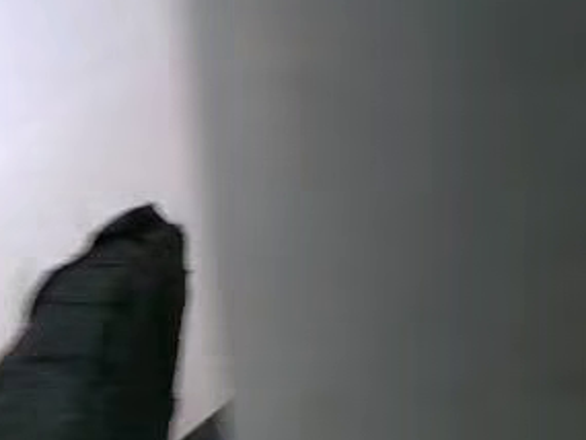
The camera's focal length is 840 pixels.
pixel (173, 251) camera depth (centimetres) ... 9
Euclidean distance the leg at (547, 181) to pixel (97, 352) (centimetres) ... 4
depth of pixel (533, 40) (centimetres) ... 4
